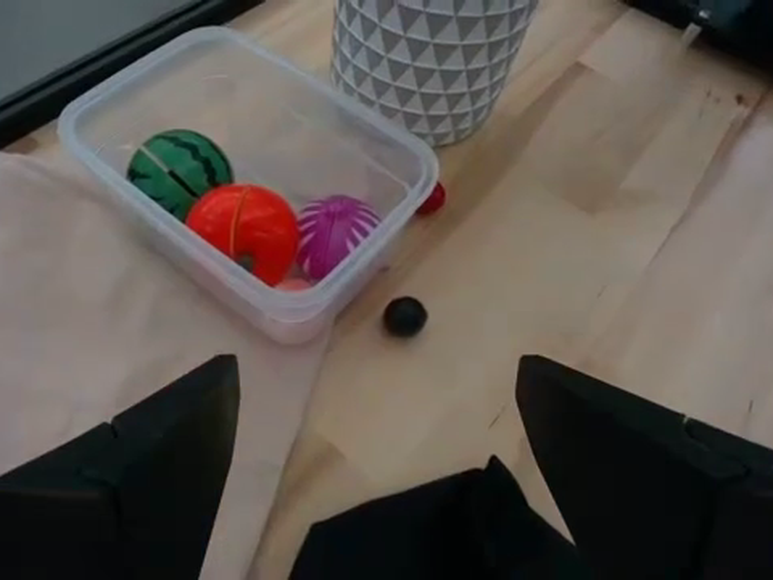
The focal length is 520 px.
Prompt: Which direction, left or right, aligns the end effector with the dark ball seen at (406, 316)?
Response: The dark ball seen at (406, 316)? right.

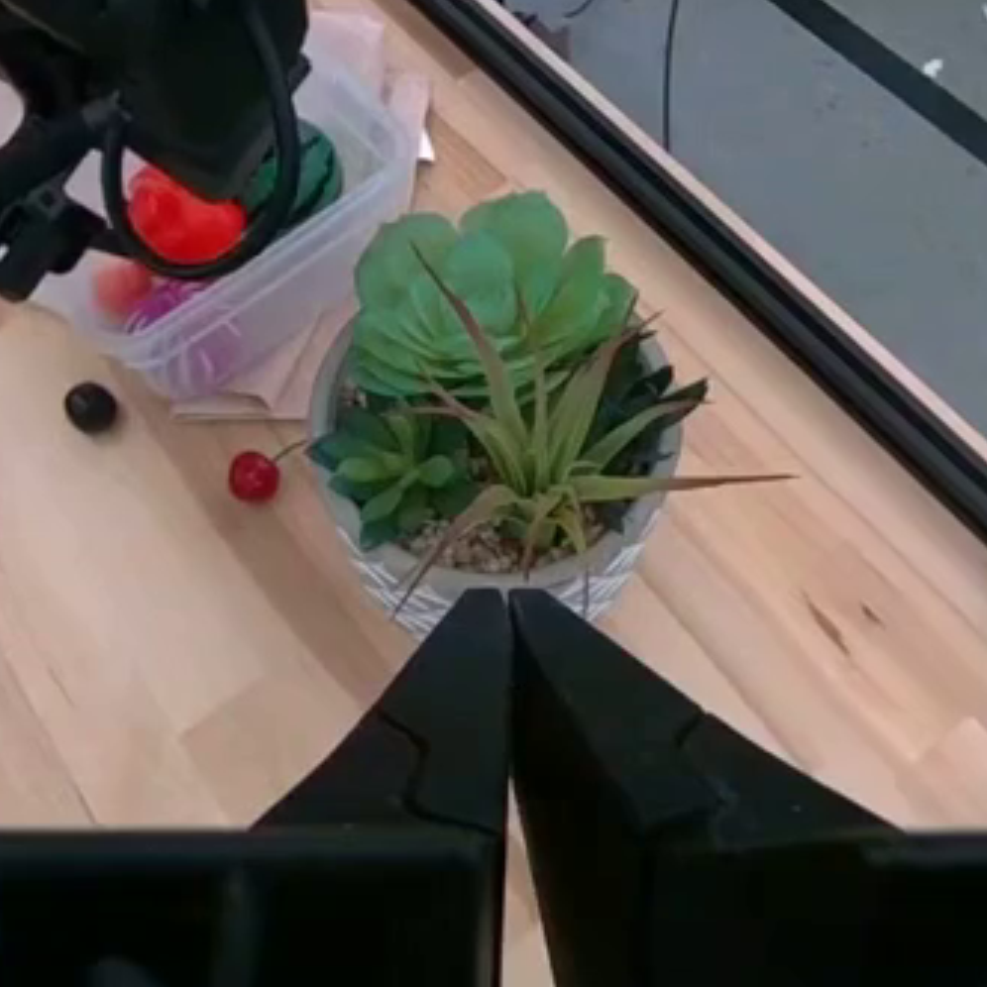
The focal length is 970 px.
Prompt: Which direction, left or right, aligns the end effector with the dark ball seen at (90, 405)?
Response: The dark ball seen at (90, 405)? left.

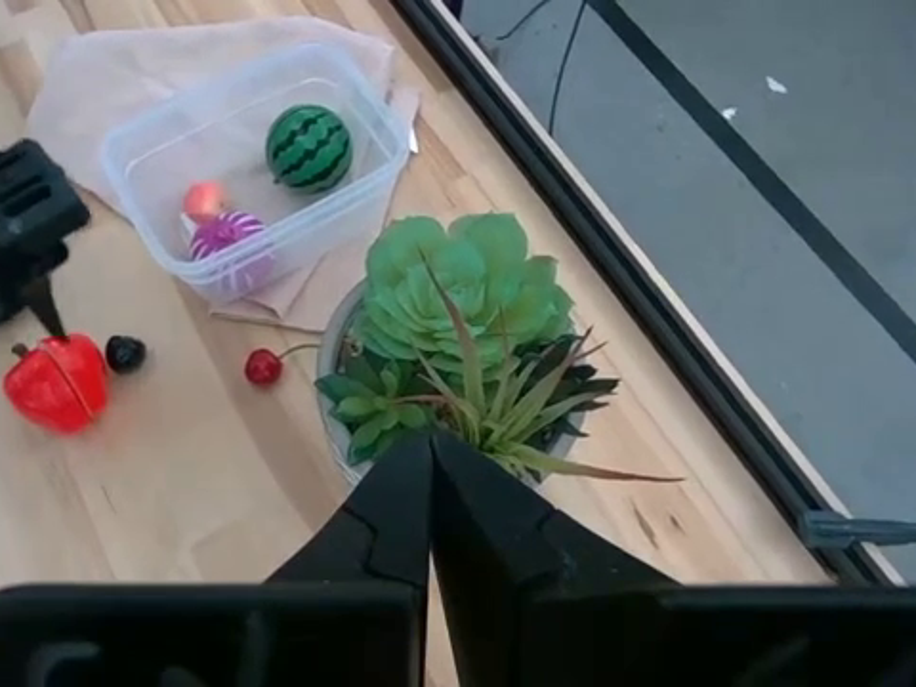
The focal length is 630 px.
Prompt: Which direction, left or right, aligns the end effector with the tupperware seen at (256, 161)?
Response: The tupperware seen at (256, 161)? left.

